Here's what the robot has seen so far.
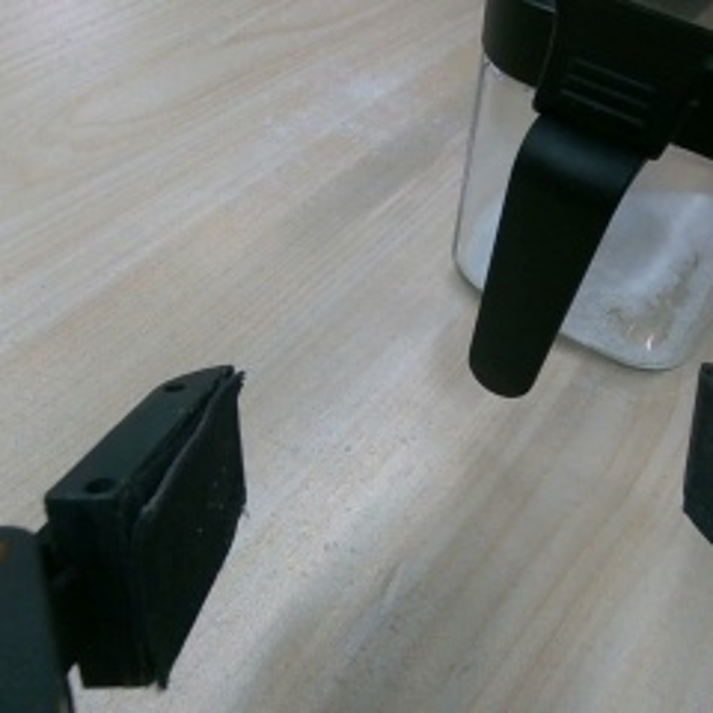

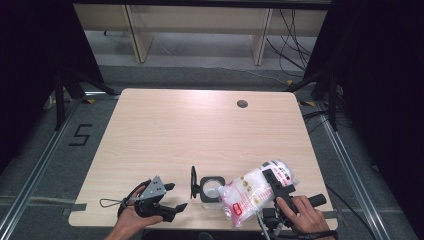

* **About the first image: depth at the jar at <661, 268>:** 14 cm.
